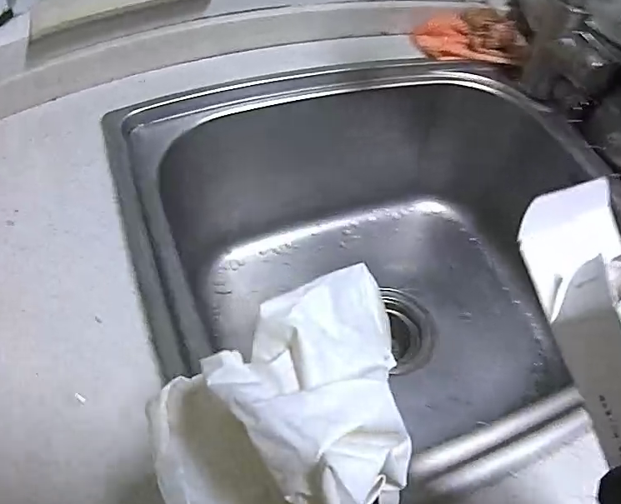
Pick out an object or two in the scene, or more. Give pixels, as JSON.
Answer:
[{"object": "crumpled white tissue", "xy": [307, 407]}]

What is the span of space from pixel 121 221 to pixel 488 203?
0.424 metres

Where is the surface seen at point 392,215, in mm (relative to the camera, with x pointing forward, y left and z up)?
(620, -99, 47)

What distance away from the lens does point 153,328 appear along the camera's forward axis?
289 millimetres

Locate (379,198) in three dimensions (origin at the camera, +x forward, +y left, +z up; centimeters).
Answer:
(61.0, -8.2, 6.6)

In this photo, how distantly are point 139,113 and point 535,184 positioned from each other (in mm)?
403

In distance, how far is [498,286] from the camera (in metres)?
0.572

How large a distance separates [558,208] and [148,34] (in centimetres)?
45.2

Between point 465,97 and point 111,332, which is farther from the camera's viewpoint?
point 465,97

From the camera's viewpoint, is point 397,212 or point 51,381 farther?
point 397,212

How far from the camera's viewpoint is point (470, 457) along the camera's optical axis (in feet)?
0.822

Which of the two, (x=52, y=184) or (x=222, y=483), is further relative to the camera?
(x=52, y=184)

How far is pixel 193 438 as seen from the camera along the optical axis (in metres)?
0.126

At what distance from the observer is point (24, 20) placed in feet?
1.368

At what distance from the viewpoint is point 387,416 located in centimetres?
10.9

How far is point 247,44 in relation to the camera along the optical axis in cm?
50.2

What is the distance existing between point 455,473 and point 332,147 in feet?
1.204

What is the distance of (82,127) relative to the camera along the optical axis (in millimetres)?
420
